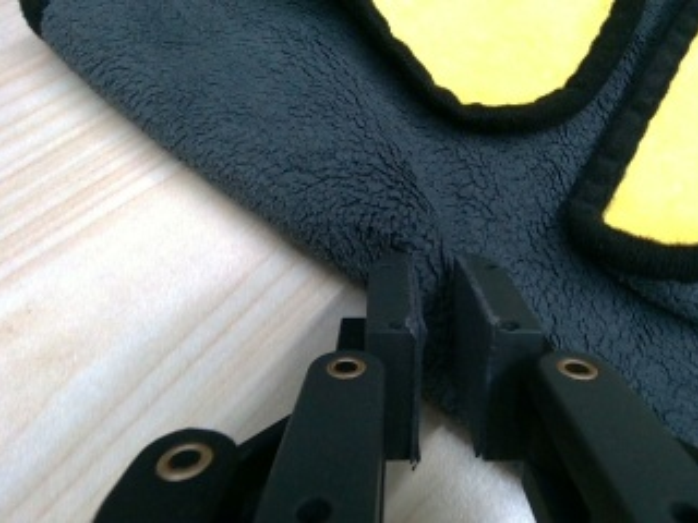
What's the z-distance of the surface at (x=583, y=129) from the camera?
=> 13.1 cm
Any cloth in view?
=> yes
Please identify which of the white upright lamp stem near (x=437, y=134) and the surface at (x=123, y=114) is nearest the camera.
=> The camera can't see the white upright lamp stem from here.
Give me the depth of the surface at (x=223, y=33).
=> 13.3 cm
